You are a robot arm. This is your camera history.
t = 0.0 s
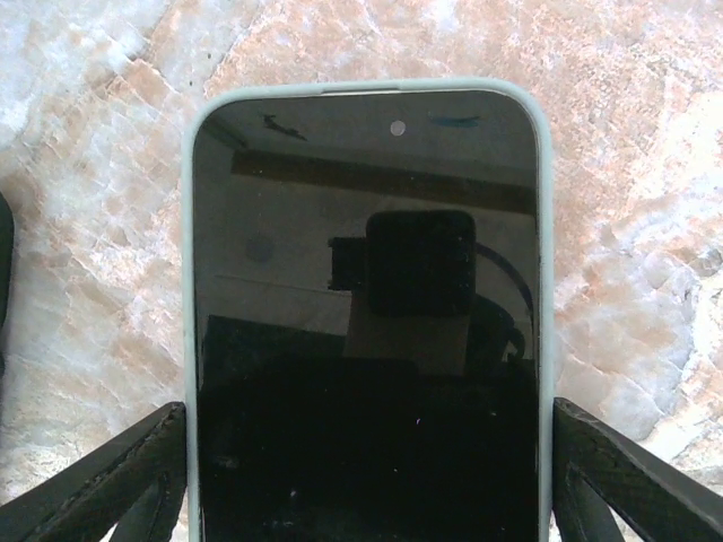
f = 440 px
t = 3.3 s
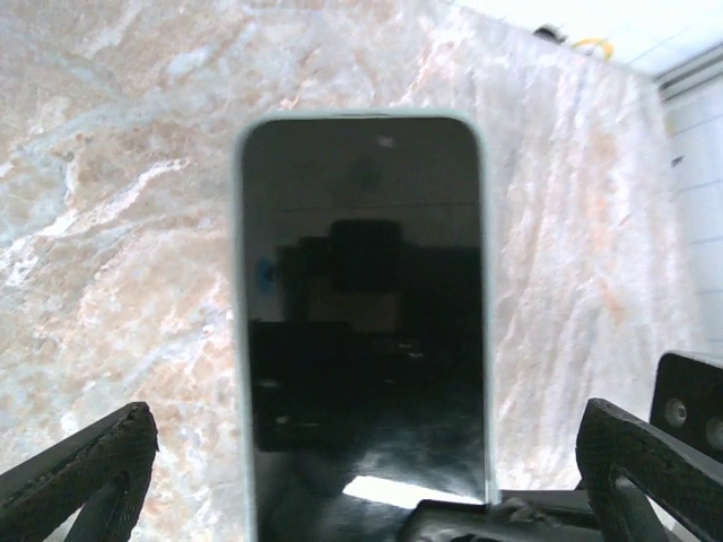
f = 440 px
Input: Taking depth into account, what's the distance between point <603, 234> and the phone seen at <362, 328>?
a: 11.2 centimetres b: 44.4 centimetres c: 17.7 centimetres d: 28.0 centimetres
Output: b
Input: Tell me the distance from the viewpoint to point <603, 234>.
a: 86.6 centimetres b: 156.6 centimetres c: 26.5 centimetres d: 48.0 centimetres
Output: d
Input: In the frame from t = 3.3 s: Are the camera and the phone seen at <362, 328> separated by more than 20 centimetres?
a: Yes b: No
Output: b
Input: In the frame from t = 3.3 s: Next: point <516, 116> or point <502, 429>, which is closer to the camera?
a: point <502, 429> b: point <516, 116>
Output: a
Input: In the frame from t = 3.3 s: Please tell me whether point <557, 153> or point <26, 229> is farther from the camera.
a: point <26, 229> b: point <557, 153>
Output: b
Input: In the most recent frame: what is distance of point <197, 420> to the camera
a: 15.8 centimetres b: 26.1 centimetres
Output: b
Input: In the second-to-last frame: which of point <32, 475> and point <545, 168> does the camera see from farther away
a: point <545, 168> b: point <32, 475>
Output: b
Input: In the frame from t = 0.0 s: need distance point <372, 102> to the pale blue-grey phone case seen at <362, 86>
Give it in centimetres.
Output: 0.4 centimetres
